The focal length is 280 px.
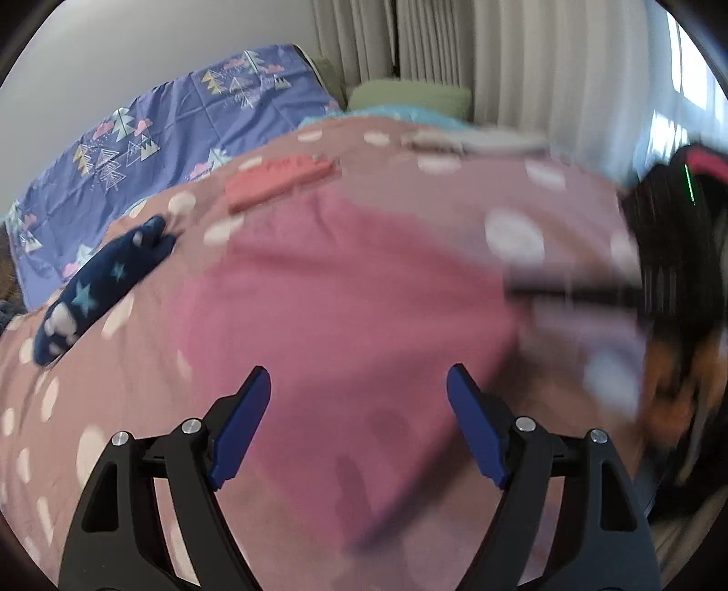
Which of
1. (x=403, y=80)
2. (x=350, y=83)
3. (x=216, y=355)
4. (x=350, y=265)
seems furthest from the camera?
(x=350, y=83)

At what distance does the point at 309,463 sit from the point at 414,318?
0.14 metres

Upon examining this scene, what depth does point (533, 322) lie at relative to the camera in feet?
0.68

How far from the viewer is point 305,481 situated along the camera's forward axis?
15.2cm

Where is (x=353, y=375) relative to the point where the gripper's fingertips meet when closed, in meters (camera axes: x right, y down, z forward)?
(-0.004, 0.021, 0.064)

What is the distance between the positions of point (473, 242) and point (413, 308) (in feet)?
0.36

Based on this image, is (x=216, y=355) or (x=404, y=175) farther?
(x=404, y=175)

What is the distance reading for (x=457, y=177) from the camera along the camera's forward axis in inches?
13.96

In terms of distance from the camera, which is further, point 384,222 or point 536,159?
point 536,159

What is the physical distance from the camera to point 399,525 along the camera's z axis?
0.13 metres

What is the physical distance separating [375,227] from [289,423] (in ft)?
0.72

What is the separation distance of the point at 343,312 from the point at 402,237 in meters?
0.11

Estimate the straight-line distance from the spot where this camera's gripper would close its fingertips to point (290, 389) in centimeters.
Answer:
8.8

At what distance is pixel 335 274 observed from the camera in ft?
0.86

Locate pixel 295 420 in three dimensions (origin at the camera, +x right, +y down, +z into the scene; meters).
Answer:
(-0.045, 0.087, 0.180)

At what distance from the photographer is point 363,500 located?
5.49 inches

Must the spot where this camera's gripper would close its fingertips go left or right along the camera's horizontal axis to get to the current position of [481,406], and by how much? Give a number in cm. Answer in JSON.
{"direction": "right", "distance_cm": 4.1}

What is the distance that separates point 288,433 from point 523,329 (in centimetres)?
20.0

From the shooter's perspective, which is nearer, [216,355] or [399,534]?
[399,534]

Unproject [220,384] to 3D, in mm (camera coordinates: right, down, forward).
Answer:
(-117, 74, 207)

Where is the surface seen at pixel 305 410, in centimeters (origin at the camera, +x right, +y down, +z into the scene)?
(-3.8, 8.0, 18.3)

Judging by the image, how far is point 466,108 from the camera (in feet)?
2.56

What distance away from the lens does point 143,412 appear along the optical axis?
0.19 metres

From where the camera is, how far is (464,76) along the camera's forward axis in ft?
2.60

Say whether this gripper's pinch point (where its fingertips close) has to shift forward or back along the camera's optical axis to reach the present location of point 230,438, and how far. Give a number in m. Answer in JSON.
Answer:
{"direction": "back", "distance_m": 0.057}

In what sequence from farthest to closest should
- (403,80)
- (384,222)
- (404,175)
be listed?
(403,80) > (404,175) > (384,222)
